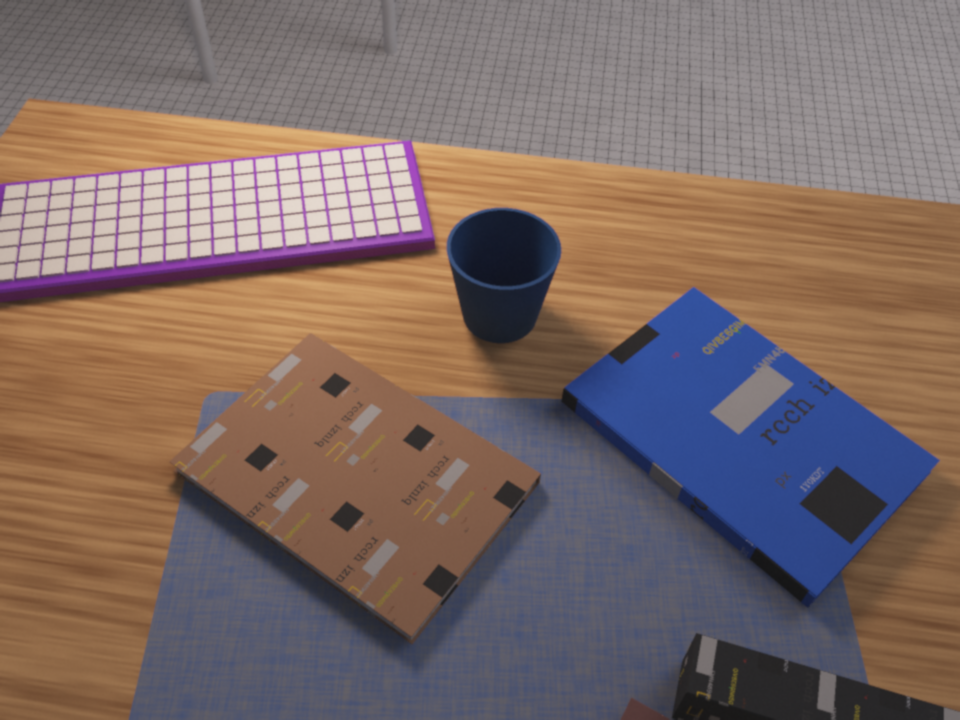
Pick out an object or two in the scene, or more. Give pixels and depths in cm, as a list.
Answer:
- keyboard (210, 219): 79.0 cm
- cup (502, 262): 74.9 cm

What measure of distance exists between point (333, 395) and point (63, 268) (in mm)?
252

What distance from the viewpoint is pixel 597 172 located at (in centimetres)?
86.0

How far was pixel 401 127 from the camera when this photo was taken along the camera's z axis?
1.870m

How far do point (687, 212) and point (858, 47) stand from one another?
1512 millimetres

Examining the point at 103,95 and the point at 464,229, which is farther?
the point at 103,95

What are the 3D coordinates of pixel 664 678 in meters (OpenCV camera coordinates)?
(0.112, 0.193, 0.574)

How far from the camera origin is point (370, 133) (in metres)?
1.856

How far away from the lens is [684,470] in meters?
0.646

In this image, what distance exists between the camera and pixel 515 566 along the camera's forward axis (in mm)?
617

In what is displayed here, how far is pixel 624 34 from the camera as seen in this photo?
6.849 feet

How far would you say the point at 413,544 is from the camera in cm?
61.1

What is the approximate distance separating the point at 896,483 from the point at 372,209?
0.457 metres

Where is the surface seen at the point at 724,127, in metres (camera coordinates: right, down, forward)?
(0.488, -0.464, 1.894)

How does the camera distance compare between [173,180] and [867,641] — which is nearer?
[867,641]

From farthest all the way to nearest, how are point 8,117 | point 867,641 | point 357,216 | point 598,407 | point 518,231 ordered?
1. point 8,117
2. point 357,216
3. point 518,231
4. point 598,407
5. point 867,641

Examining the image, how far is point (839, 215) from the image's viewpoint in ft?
2.730

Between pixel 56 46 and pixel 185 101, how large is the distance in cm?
35.4
